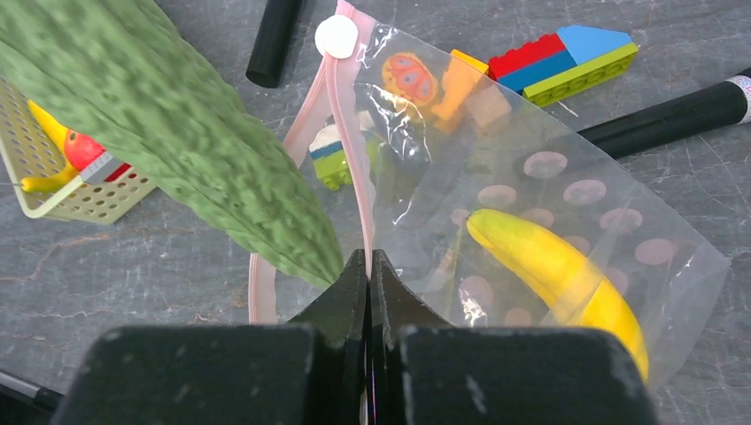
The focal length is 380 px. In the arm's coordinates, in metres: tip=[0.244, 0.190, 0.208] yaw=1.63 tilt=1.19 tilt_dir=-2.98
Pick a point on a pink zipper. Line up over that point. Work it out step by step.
Pink zipper: pixel (337, 71)
Going straight down, the gripper lands at: (427, 295)
Error right in the image ≈ -0.009 m
Error up in the image ≈ 0.075 m
Image right, in the arm's axes = (cos(yaw), sin(yaw)) = (cos(1.63), sin(1.63)) = (-0.059, 0.998)
Image up, in the arm's axes = (-sin(yaw), cos(yaw)) = (-0.998, -0.059)
Move = error right × image right + error up × image up = -0.009 × (-0.059, 0.998) + 0.075 × (-0.998, -0.059) = (-0.074, -0.013) m
Target = tip + move = (0.244, 0.190) + (-0.074, -0.013) = (0.170, 0.177) m
Length of the move = √((-0.074)² + (-0.013)²) = 0.075 m
Lined up before the move (within 0.02 m)? 0.075 ≥ 0.02, so no
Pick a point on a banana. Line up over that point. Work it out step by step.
Banana: pixel (50, 183)
Going straight down, the gripper lands at: (427, 295)
Error right in the image ≈ -0.359 m
Error up in the image ≈ 0.109 m
Image right, in the arm's axes = (cos(yaw), sin(yaw)) = (cos(1.63), sin(1.63)) = (-0.059, 0.998)
Image up, in the arm's axes = (-sin(yaw), cos(yaw)) = (-0.998, -0.059)
Move = error right × image right + error up × image up = -0.359 × (-0.059, 0.998) + 0.109 × (-0.998, -0.059) = (-0.088, -0.365) m
Target = tip + move = (0.244, 0.190) + (-0.088, -0.365) = (0.156, -0.175) m
Length of the move = √((-0.088)² + (-0.365)²) = 0.375 m
Lined up before the move (within 0.02 m)? 0.375 ≥ 0.02, so no
